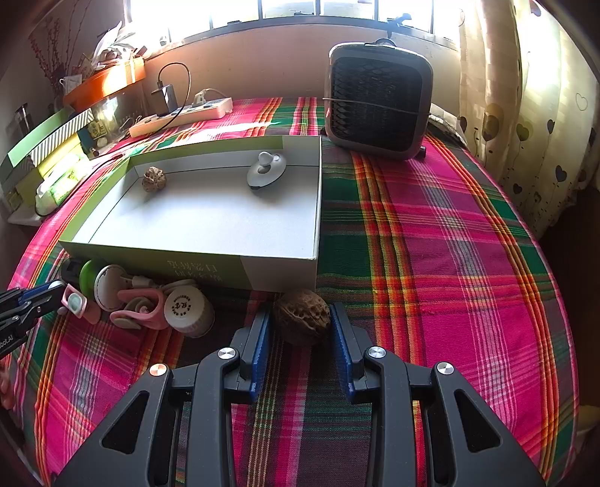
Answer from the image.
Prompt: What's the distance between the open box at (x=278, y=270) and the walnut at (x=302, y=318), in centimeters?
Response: It comes to 2.8 centimeters.

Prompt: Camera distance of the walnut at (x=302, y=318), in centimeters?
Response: Close to 10.4 centimeters.

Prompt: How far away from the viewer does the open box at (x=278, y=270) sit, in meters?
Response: Roughly 0.116 meters.

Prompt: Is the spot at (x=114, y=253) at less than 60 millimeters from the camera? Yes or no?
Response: No

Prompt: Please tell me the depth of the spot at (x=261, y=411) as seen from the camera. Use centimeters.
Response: Around 9.4 centimeters.

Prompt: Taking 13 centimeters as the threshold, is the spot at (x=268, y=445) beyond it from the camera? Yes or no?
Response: No

